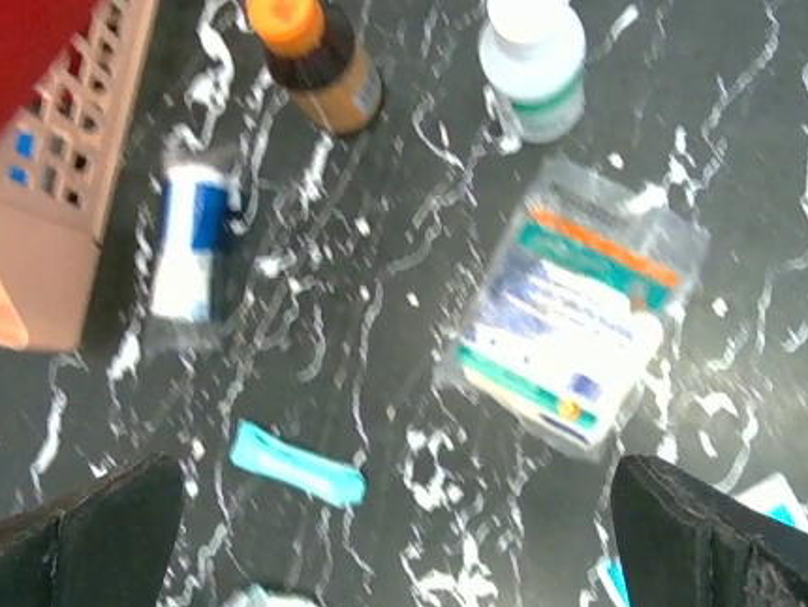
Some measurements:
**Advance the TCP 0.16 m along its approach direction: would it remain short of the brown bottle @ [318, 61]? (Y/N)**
Y

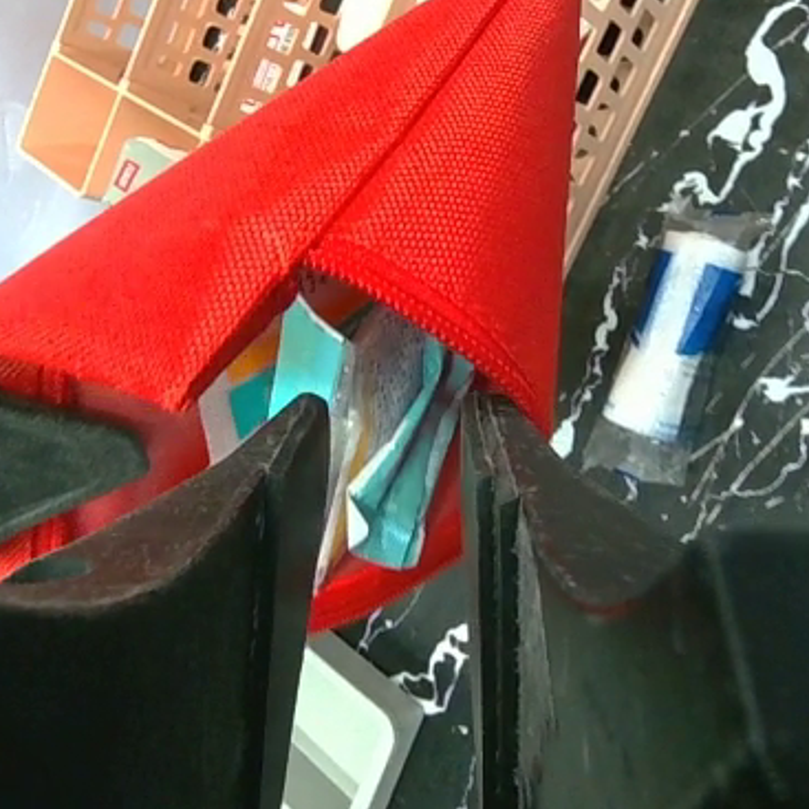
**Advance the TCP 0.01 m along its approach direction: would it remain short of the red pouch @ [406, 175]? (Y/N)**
Y

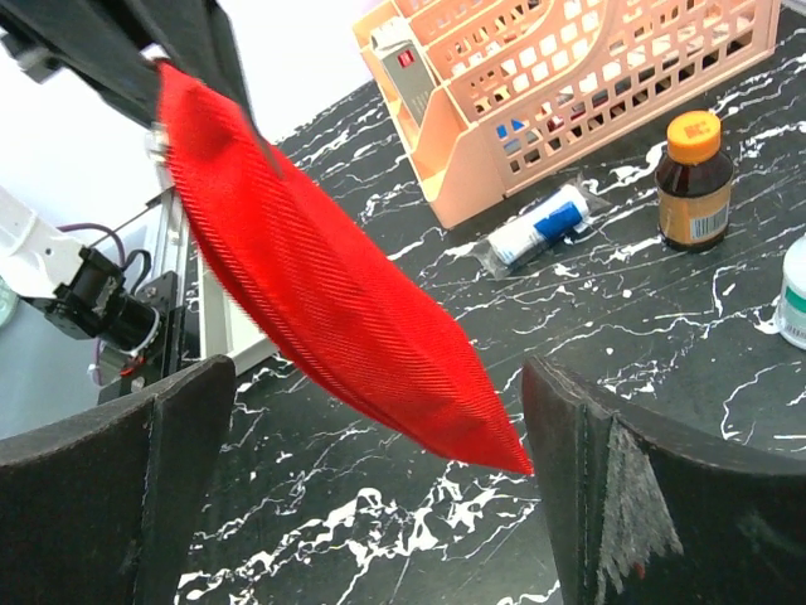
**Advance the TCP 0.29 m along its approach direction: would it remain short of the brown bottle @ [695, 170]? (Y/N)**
N

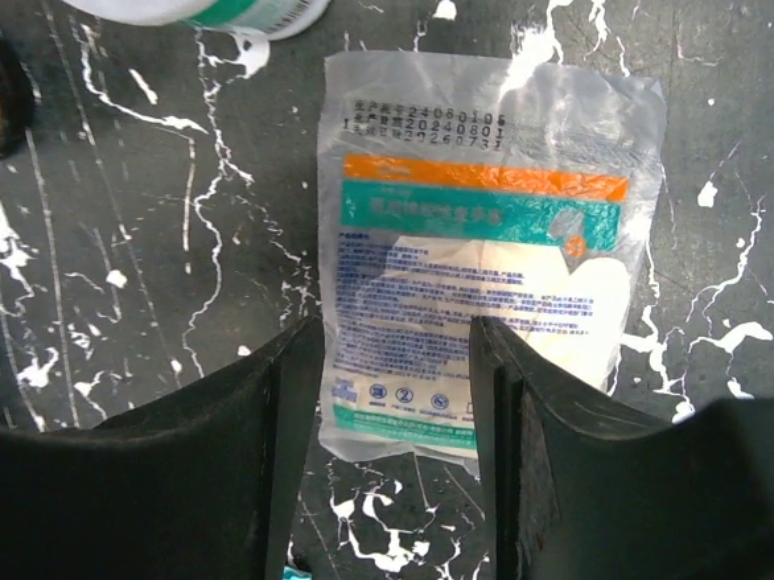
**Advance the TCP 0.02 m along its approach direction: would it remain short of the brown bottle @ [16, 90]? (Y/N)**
Y

